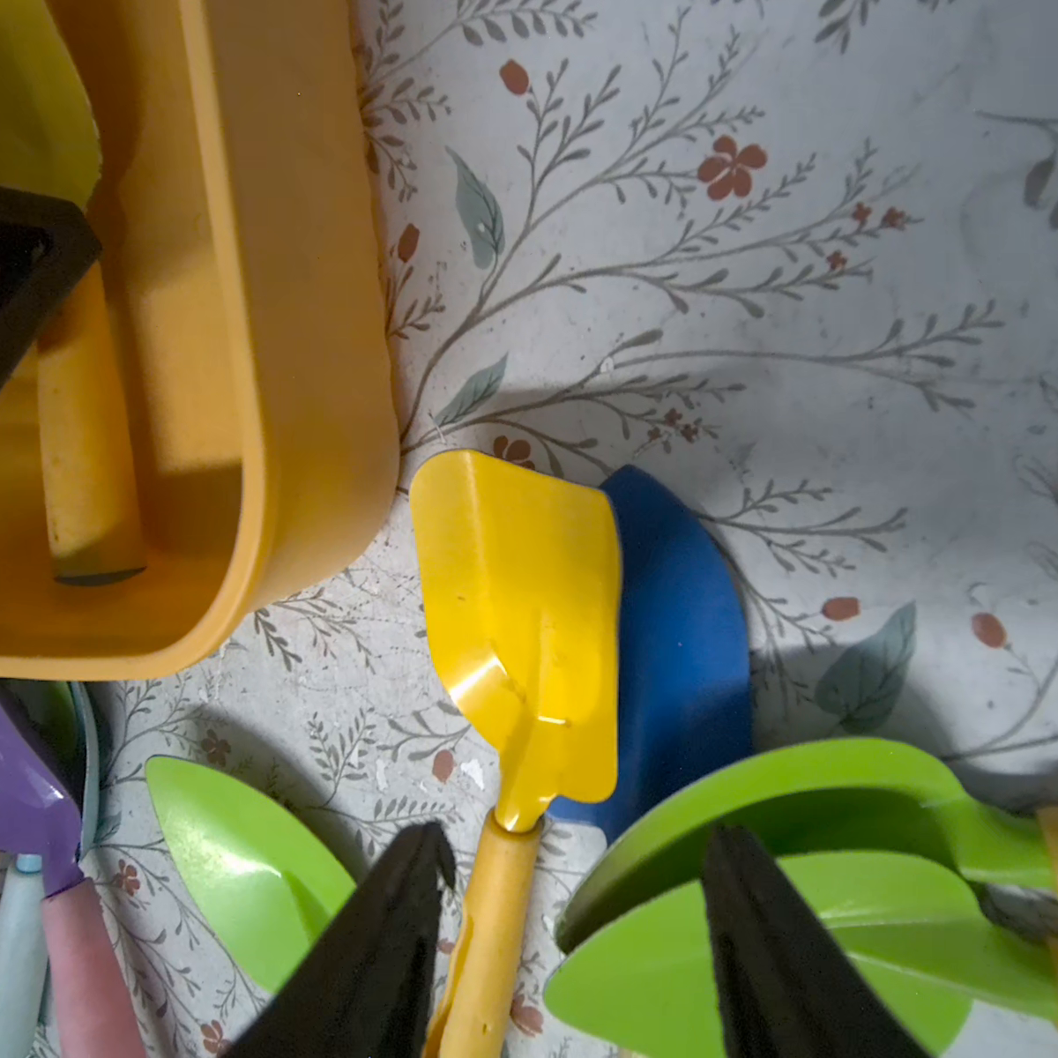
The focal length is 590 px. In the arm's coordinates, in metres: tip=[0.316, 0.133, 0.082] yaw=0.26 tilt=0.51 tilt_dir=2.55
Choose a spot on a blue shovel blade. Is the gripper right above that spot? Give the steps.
Blue shovel blade: pixel (684, 624)
Going straight down, the gripper lands at: (673, 695)
Gap right in the picture ≈ 0.003 m
Gap up in the picture ≈ 0.018 m
Picture right, in the arm's axes = (cos(yaw), sin(yaw)) = (cos(0.26), sin(0.26)) = (0.966, 0.257)
Picture up, in the arm's axes = (-sin(yaw), cos(yaw)) = (-0.257, 0.966)
Move = gap right · picture right + gap up · picture up = 0.003 · (0.966, 0.257) + 0.018 · (-0.257, 0.966) = (-0.002, 0.018) m
Target = tip + move = (0.316, 0.133) + (-0.002, 0.018) = (0.314, 0.151) m
Distance to move = √((-0.002)² + 0.018²) = 0.018 m
Lined up (within 0.02 m)? 0.018 < 0.02, so yes
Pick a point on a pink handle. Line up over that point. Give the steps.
Pink handle: pixel (92, 971)
Going straight down, the gripper lands at: (673, 695)
Gap right in the picture ≈ -0.236 m
Gap up in the picture ≈ -0.140 m
Picture right, in the arm's axes = (cos(yaw), sin(yaw)) = (cos(0.26), sin(0.26)) = (0.966, 0.257)
Picture up, in the arm's axes = (-sin(yaw), cos(yaw)) = (-0.257, 0.966)
Move = gap right · picture right + gap up · picture up = -0.236 · (0.966, 0.257) + (-0.140) · (-0.257, 0.966) = (-0.192, -0.196) m
Target = tip + move = (0.316, 0.133) + (-0.192, -0.196) = (0.124, -0.063) m
Distance to move = √((-0.192)² + (-0.196)²) = 0.274 m
Already lined up (within 0.02 m)? 0.274 ≥ 0.02, so no
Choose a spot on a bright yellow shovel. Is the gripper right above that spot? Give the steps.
Bright yellow shovel: pixel (520, 624)
Going straight down, the gripper lands at: (673, 695)
Gap right in the picture ≈ -0.044 m
Gap up in the picture ≈ 0.015 m
Picture right, in the arm's axes = (cos(yaw), sin(yaw)) = (cos(0.26), sin(0.26)) = (0.966, 0.257)
Picture up, in the arm's axes = (-sin(yaw), cos(yaw)) = (-0.257, 0.966)
Move = gap right · picture right + gap up · picture up = -0.044 · (0.966, 0.257) + 0.015 · (-0.257, 0.966) = (-0.046, 0.003) m
Target = tip + move = (0.316, 0.133) + (-0.046, 0.003) = (0.270, 0.136) m
Distance to move = √((-0.046)² + 0.003²) = 0.046 m
Lined up (within 0.02 m)? 0.046 ≥ 0.02, so no
